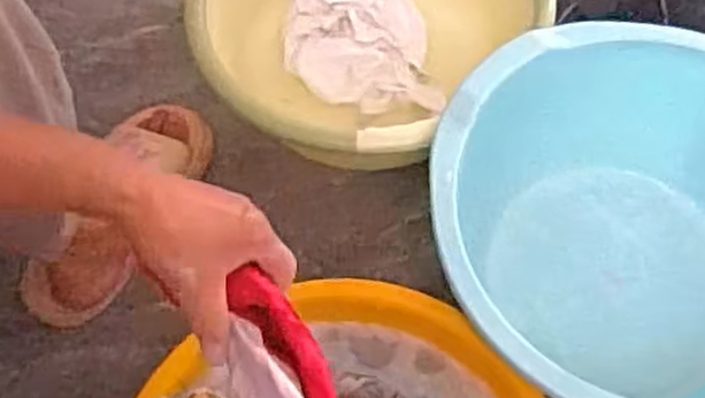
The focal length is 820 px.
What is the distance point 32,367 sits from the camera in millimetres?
813

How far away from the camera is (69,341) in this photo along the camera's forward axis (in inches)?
32.61

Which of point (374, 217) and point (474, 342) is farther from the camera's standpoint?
point (374, 217)

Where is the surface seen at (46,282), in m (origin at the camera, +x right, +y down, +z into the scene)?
(-0.292, 0.080, 0.789)

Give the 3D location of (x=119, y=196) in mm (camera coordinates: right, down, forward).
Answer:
(-121, -2, 429)

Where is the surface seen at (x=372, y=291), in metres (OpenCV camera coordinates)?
(0.017, 0.080, 0.712)

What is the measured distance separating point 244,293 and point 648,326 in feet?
1.84

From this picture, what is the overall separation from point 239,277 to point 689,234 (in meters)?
0.56

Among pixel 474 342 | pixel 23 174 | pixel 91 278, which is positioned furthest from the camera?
pixel 91 278

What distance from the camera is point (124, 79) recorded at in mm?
968

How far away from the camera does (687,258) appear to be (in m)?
0.86

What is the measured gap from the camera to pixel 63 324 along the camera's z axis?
0.82 meters

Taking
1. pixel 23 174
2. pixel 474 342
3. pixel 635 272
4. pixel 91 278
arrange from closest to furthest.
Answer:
pixel 23 174, pixel 474 342, pixel 91 278, pixel 635 272

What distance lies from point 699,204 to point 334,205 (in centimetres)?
38.8

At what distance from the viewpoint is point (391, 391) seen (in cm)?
70.1

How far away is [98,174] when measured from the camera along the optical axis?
0.42m

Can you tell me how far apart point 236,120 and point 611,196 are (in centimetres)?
42.6

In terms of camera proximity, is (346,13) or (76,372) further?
(346,13)

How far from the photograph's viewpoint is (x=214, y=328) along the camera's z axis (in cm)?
47.4

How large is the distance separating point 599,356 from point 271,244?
1.793 ft

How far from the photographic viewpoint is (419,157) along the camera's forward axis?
0.91 metres

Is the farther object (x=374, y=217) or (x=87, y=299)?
(x=374, y=217)

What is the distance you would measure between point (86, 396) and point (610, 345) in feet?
1.81
